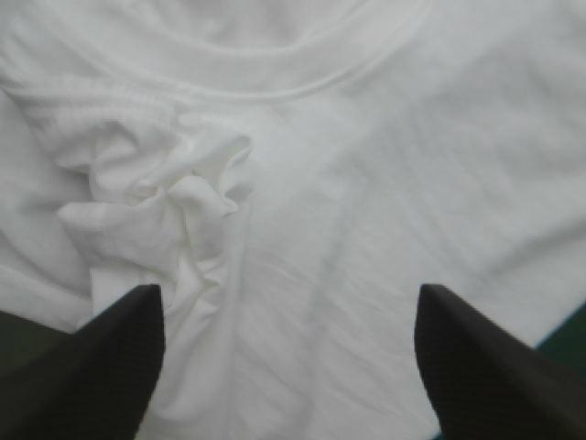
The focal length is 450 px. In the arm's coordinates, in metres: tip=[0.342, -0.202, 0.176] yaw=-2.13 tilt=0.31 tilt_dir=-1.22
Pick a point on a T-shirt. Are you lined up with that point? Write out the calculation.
T-shirt: at (394, 183)
Where the gripper would land: (253, 242)
Offset right in the image ≈ 0.070 m
Offset up in the image ≈ 0.025 m
Image right, in the arm's axes = (cos(yaw), sin(yaw)) = (cos(-2.13), sin(-2.13)) = (-0.531, -0.848)
Image up, in the arm's axes = (-sin(yaw), cos(yaw)) = (0.848, -0.531)
Move = offset right · image right + offset up · image up = 0.070 · (-0.531, -0.848) + 0.025 · (0.848, -0.531) = (-0.016, -0.073) m
New position = tip + move = (0.342, -0.202) + (-0.016, -0.073) = (0.326, -0.275) m
Length of the move = √((-0.016)² + (-0.073)²) = 0.075 m
Lined up (within 0.02 m)? 0.075 ≥ 0.02, so no
